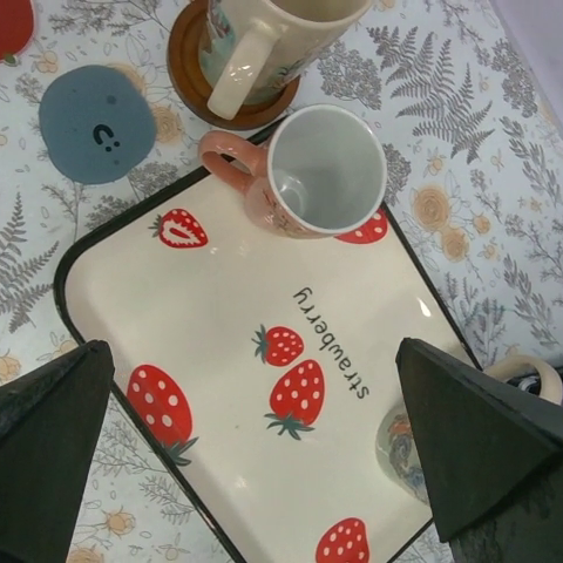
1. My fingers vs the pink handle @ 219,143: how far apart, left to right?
0.9 inches left
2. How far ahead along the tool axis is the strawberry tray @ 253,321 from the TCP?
6.2 inches
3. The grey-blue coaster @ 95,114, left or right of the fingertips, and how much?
4.7 inches left
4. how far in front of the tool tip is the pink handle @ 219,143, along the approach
7.5 inches
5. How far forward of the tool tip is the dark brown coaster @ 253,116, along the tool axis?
11.2 inches
